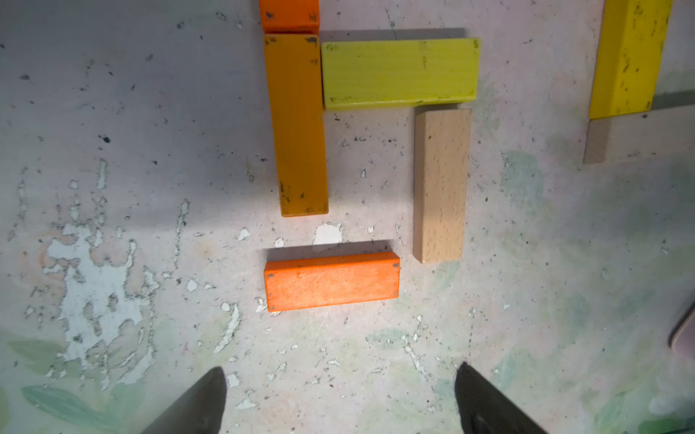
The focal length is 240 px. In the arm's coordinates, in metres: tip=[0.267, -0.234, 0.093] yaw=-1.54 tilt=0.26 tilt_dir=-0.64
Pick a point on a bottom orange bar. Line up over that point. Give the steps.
Bottom orange bar: at (332, 281)
Spot straight below the gripper: (323, 286)
Error right in the picture ≈ 0.005 m
Error up in the picture ≈ 0.003 m
Picture right, in the arm's axes = (cos(yaw), sin(yaw)) = (cos(-1.54), sin(-1.54)) = (0.031, -1.000)
Picture up, in the arm's axes = (-sin(yaw), cos(yaw)) = (1.000, 0.031)
Move = error right × picture right + error up × picture up = 0.005 × (0.031, -1.000) + 0.003 × (1.000, 0.031) = (0.003, -0.005) m
Goal = tip + move = (0.267, -0.234) + (0.003, -0.005) = (0.270, -0.239) m
Distance to move = √(0.003² + (-0.005)²) = 0.006 m
Lined up to begin with (within 0.02 m)? 0.006 < 0.02, so yes
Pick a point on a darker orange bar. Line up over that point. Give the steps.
Darker orange bar: at (299, 123)
Spot straight below the gripper: (323, 286)
Error right in the picture ≈ -0.011 m
Error up in the picture ≈ 0.092 m
Picture right, in the arm's axes = (cos(yaw), sin(yaw)) = (cos(-1.54), sin(-1.54)) = (0.031, -1.000)
Picture up, in the arm's axes = (-sin(yaw), cos(yaw)) = (1.000, 0.031)
Move = error right × picture right + error up × picture up = -0.011 × (0.031, -1.000) + 0.092 × (1.000, 0.031) = (0.092, 0.014) m
Goal = tip + move = (0.267, -0.234) + (0.092, 0.014) = (0.359, -0.220) m
Distance to move = √(0.092² + 0.014²) = 0.093 m
Lined up to begin with (within 0.02 m)? 0.093 ≥ 0.02, so no
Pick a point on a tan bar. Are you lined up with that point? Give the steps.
Tan bar: at (440, 183)
Spot straight below the gripper: (323, 286)
Error right in the picture ≈ 0.075 m
Error up in the picture ≈ 0.061 m
Picture right, in the arm's axes = (cos(yaw), sin(yaw)) = (cos(-1.54), sin(-1.54)) = (0.031, -1.000)
Picture up, in the arm's axes = (-sin(yaw), cos(yaw)) = (1.000, 0.031)
Move = error right × picture right + error up × picture up = 0.075 × (0.031, -1.000) + 0.061 × (1.000, 0.031) = (0.063, -0.073) m
Goal = tip + move = (0.267, -0.234) + (0.063, -0.073) = (0.330, -0.307) m
Distance to move = √(0.063² + (-0.073)²) = 0.096 m
Lined up (within 0.02 m)? 0.096 ≥ 0.02, so no
